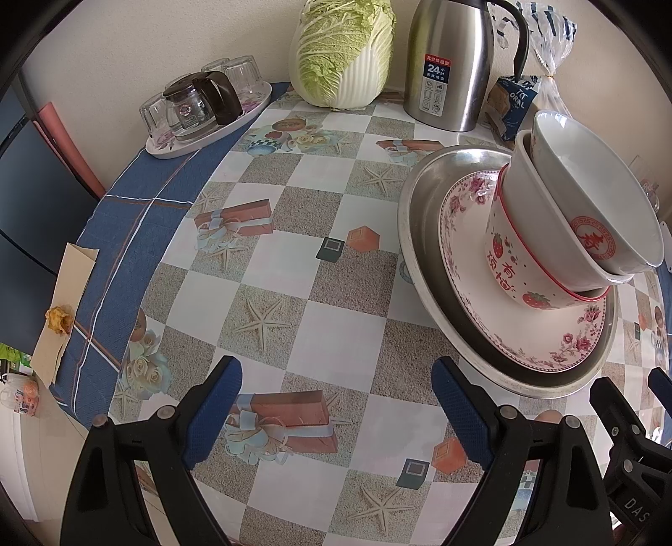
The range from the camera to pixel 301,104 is thirty-five centimetres.
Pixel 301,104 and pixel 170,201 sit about twenty-six centimetres from each other.
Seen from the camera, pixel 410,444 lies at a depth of sixteen centimetres.
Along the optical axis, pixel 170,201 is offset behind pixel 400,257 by six centimetres.
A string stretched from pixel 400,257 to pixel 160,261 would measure twenty-six centimetres.
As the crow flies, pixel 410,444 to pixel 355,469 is five centimetres.
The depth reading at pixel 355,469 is sixteen centimetres.
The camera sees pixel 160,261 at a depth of twenty-four centimetres.
